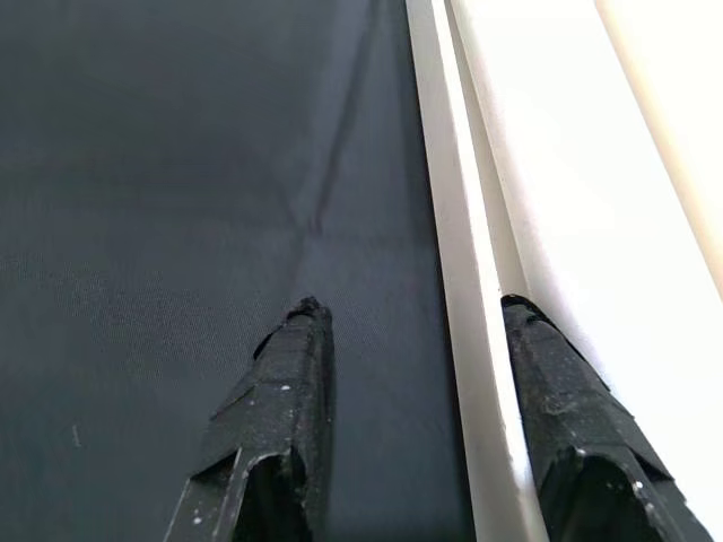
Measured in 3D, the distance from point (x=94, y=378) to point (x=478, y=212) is 4.7 inches.
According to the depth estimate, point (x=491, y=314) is 3.5 inches from the camera.
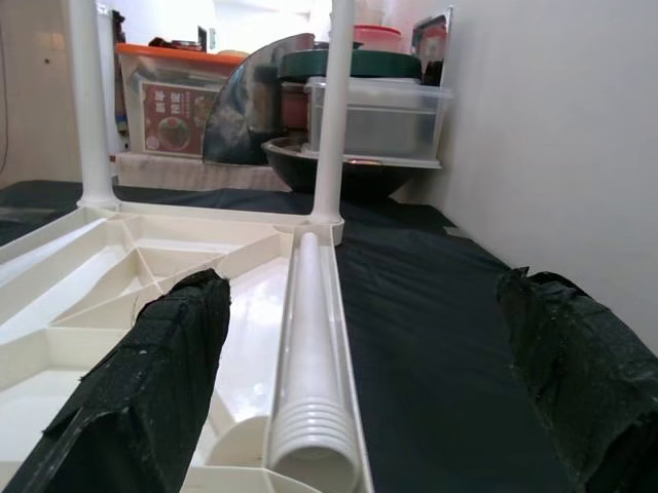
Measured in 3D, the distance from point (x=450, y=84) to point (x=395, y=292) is 19.0 inches.
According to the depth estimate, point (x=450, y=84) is 30.0 inches from the camera.
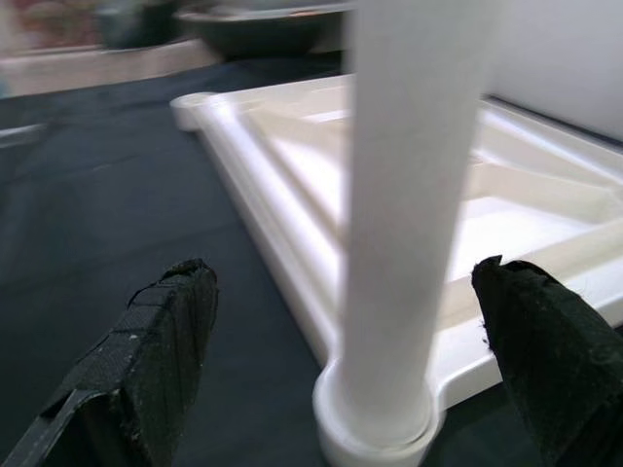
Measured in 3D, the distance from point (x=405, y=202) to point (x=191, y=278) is 2.1 inches.
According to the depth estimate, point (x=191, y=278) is 3.5 inches from the camera.
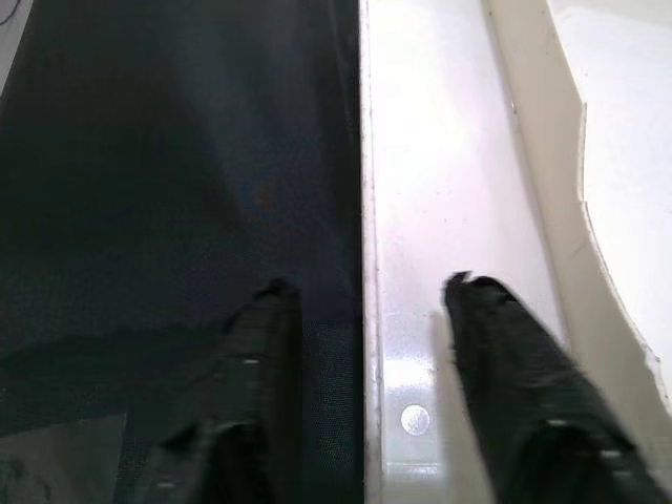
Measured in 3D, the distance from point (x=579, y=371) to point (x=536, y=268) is 3.1 inches.
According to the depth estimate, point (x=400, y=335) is 4.8 inches from the camera.
